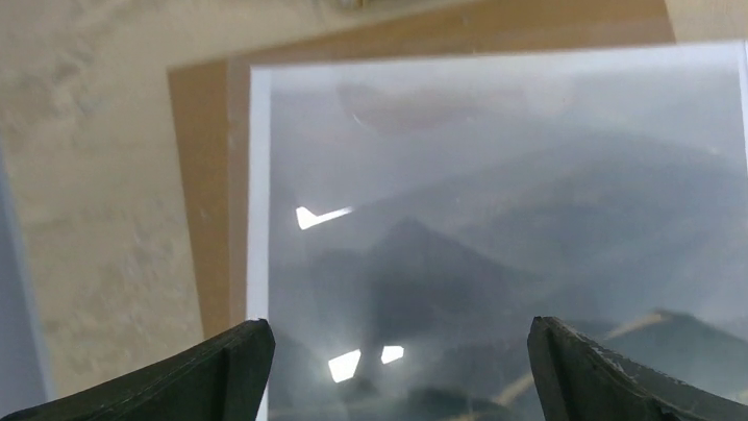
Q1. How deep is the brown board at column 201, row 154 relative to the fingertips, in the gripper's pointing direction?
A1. about 145 millimeters

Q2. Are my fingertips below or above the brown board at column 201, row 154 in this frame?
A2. below

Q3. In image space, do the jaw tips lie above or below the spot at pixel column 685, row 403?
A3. above

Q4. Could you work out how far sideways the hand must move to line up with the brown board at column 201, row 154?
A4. left 128 millimeters

